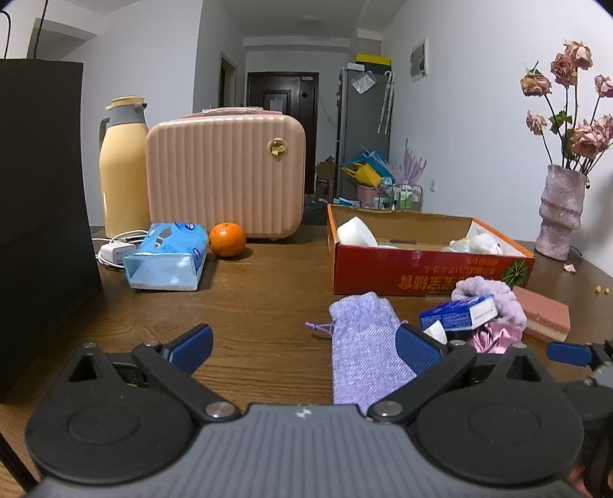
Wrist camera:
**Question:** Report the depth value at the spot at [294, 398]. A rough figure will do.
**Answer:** Roughly 22 cm

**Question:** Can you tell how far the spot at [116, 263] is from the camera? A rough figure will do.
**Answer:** Roughly 39 cm

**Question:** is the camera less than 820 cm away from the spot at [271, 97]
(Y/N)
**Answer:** Y

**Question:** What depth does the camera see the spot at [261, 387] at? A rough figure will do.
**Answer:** Roughly 22 cm

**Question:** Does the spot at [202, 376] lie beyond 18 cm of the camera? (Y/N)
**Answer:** Y

